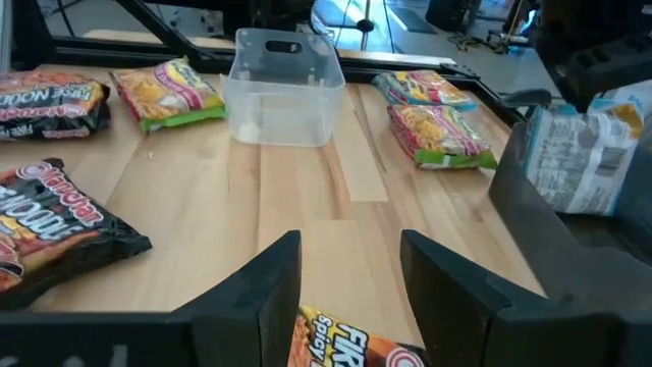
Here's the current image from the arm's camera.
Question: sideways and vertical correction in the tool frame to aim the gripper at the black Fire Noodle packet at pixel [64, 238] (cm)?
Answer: left 19.3 centimeters / down 5.9 centimeters

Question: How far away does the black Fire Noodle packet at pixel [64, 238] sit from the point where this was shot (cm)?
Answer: 23.0 centimeters

